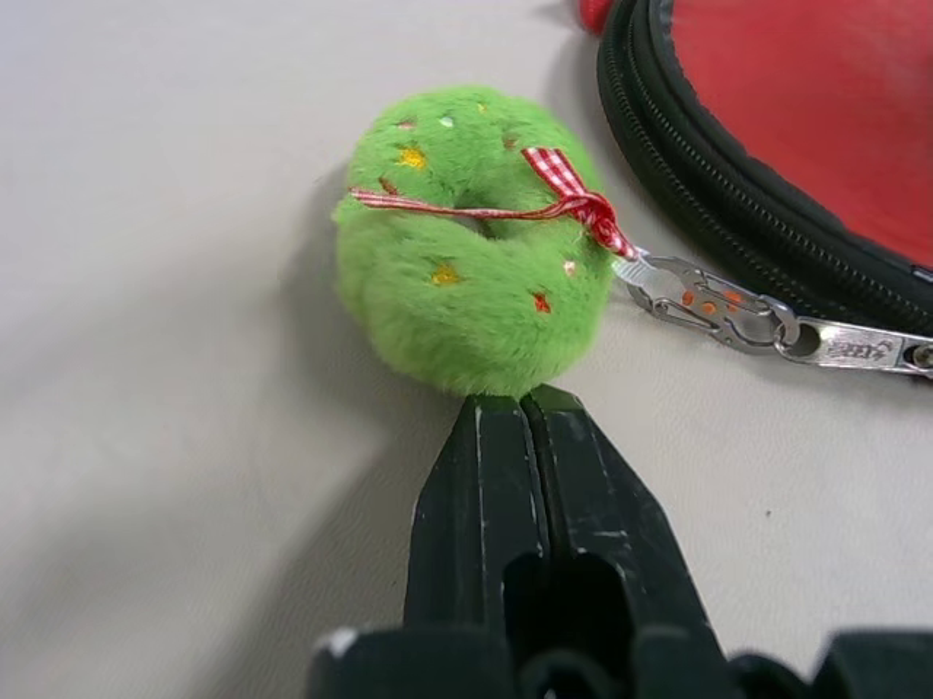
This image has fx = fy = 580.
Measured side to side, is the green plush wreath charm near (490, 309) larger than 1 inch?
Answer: yes
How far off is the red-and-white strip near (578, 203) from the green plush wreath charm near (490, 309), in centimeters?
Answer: 2.7 centimeters
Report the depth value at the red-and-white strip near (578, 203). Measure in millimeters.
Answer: 99 millimeters
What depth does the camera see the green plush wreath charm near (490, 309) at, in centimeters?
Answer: 8.8 centimeters
